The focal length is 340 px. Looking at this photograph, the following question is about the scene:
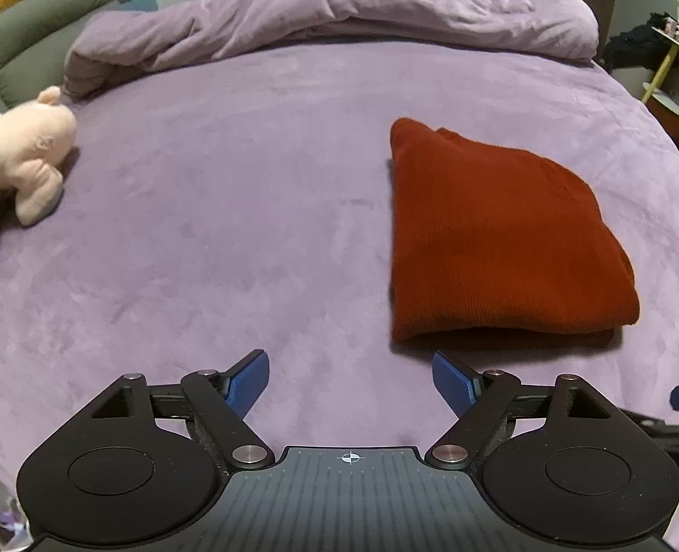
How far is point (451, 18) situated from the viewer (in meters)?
0.586

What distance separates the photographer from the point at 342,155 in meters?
0.393

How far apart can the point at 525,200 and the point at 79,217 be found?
0.554m

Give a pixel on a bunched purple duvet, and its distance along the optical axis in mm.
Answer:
[348, 23], 653 mm

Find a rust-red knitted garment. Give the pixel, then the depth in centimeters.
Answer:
(498, 237), 22.6 centimeters

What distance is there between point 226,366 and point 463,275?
0.189 metres

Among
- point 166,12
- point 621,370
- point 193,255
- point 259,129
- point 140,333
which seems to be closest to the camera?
point 621,370

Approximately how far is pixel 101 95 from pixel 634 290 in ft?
3.955

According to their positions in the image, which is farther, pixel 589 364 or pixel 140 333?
pixel 140 333

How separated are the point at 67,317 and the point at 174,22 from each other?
2.699 feet

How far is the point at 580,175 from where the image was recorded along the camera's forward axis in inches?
13.42

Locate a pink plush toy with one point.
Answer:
(28, 155)

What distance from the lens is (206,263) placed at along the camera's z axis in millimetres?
312

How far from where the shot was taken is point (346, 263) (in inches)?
11.62

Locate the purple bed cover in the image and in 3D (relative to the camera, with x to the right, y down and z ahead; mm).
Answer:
(235, 228), at (-107, -49, 336)

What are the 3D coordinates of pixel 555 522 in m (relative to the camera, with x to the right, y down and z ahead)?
(0.036, 0.041, 0.036)

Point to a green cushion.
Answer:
(35, 32)

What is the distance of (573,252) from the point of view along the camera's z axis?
0.703ft

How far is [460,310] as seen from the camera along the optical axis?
21.2 centimetres

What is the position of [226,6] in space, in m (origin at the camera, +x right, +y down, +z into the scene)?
(-0.300, -0.702, 0.642)

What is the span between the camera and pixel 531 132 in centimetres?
40.5

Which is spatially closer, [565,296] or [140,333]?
[565,296]
